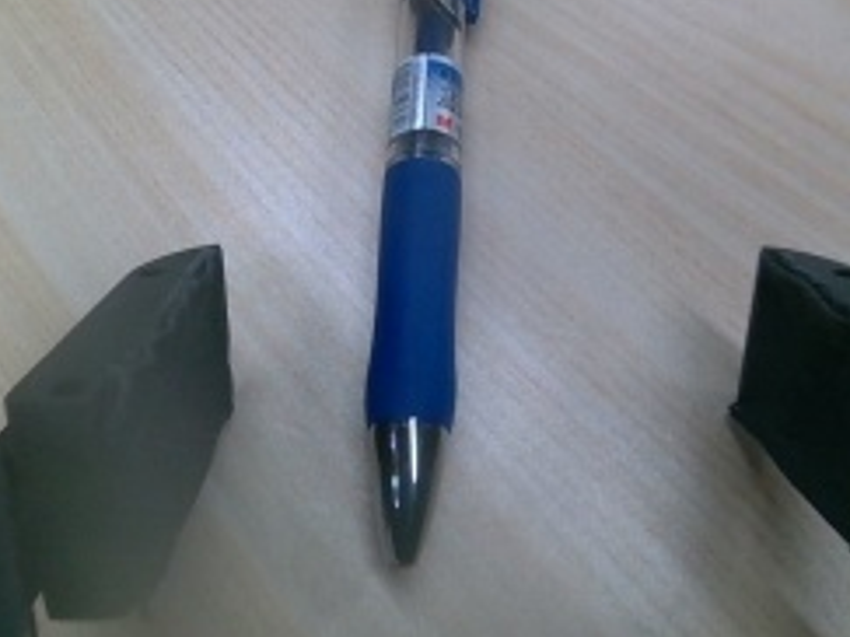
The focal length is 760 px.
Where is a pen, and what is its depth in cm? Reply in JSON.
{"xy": [411, 362], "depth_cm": 9.9}
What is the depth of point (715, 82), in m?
0.133
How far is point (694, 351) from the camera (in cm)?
10.9
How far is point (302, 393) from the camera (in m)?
0.106
